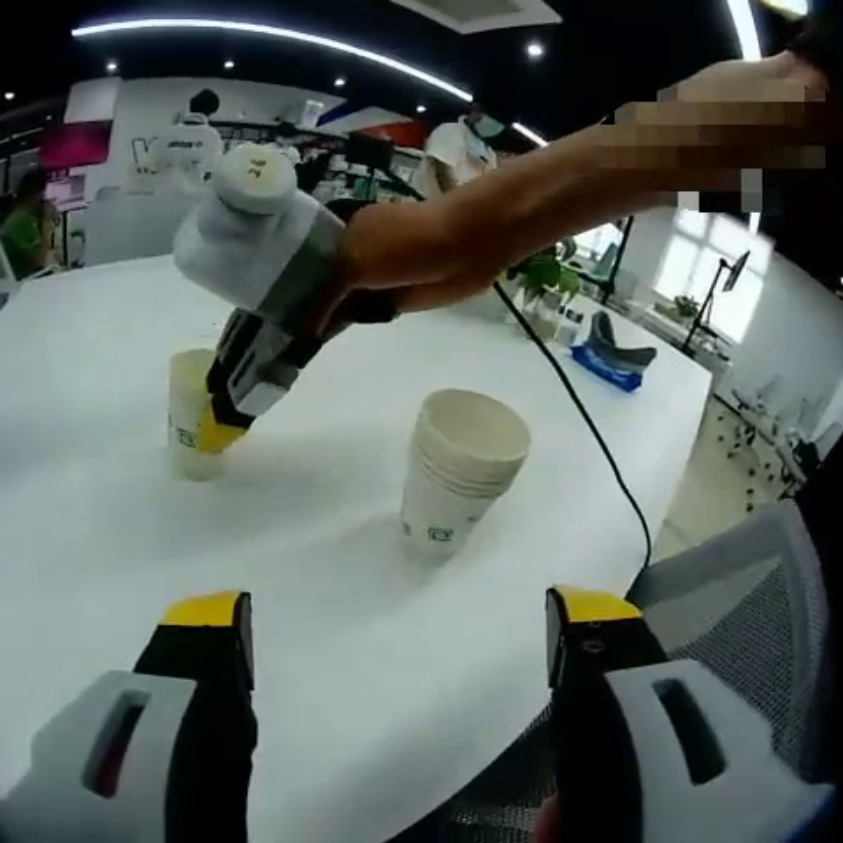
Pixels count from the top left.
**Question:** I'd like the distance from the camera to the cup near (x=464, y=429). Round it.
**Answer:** 26 centimetres.

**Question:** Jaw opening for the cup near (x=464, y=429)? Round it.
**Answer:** 6 centimetres.

